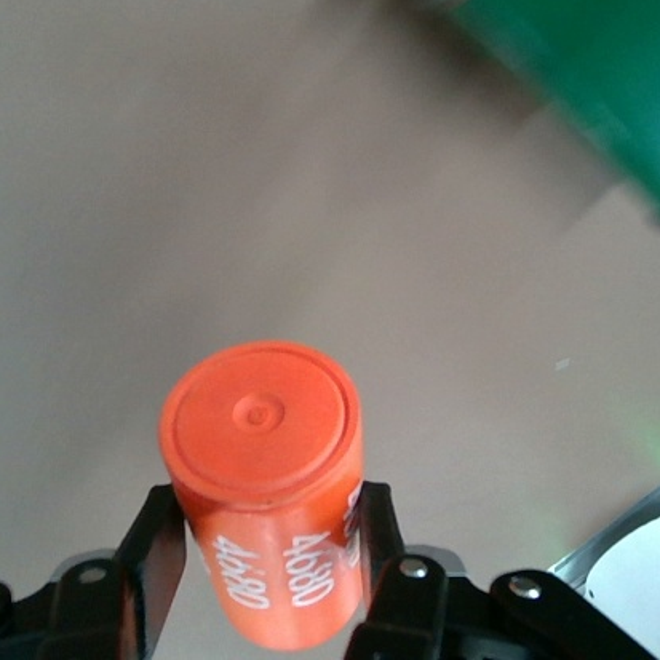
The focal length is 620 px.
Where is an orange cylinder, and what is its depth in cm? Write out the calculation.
Position in the image: (266, 507)
Edges: (180, 499), (360, 493)
Size in pixels = √((360 - 180)² + (499 - 493)²) = 180 px
Physical size ≈ 4.1 cm
Depth = focal length · physical size / size in pixels = 620 · 4.1 / 180 = 14.1 cm
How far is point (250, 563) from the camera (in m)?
0.143
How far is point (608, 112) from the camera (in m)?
0.222
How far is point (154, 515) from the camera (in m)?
0.141
